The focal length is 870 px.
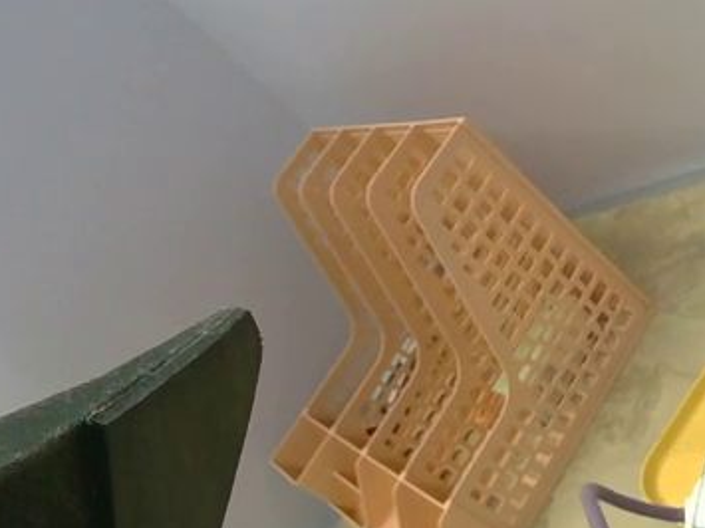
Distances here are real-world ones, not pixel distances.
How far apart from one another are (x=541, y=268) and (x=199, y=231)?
434 mm

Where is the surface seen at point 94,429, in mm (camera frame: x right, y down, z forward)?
(-27, 18, 100)

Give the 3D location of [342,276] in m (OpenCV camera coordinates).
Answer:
(-0.007, 0.014, 0.989)

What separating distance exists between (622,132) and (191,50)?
0.51 metres

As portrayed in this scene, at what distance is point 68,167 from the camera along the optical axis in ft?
3.10

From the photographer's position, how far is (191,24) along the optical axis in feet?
3.44

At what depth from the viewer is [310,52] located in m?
1.01

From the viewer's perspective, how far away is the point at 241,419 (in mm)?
149

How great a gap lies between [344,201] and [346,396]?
24.8 cm

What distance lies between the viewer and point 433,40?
900 millimetres

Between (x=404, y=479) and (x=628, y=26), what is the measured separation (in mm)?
459

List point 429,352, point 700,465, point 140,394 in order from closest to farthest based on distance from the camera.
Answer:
point 140,394 < point 700,465 < point 429,352

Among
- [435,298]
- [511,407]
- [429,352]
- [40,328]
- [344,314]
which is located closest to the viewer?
[511,407]

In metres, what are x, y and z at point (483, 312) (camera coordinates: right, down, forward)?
(0.109, 0.040, 0.705)

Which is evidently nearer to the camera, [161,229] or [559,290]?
[559,290]

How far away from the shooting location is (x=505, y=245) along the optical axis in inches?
27.94

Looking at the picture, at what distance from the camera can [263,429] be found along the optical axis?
3.314 feet

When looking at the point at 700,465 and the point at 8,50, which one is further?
the point at 8,50

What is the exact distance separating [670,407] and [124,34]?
703mm

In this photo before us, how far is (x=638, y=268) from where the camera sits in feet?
2.75

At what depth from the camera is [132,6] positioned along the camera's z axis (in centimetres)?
101.2

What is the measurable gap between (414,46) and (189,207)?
308mm
